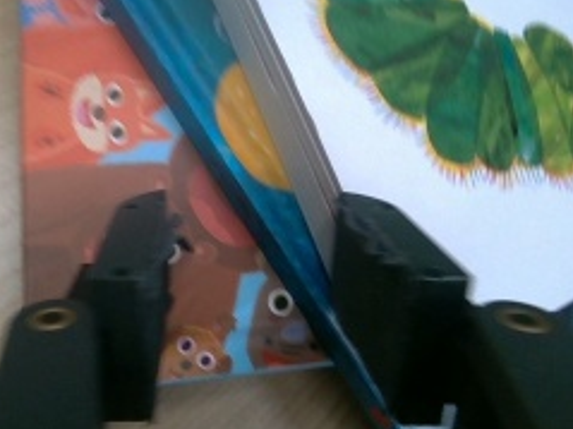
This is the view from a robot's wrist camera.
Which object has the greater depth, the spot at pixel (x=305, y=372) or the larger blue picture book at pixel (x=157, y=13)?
spot at pixel (x=305, y=372)
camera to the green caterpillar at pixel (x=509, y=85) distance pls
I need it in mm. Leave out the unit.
123
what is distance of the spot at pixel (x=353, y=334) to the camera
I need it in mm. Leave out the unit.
94
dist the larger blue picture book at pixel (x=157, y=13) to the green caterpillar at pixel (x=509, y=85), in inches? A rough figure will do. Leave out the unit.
3
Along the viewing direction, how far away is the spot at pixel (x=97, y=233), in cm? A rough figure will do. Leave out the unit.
11
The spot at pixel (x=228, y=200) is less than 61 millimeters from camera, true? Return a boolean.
false
